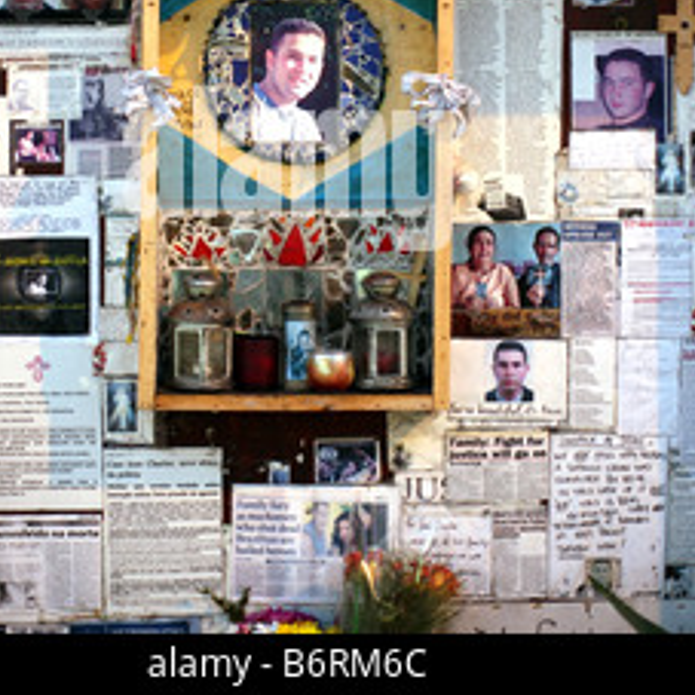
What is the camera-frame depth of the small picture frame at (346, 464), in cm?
327.1
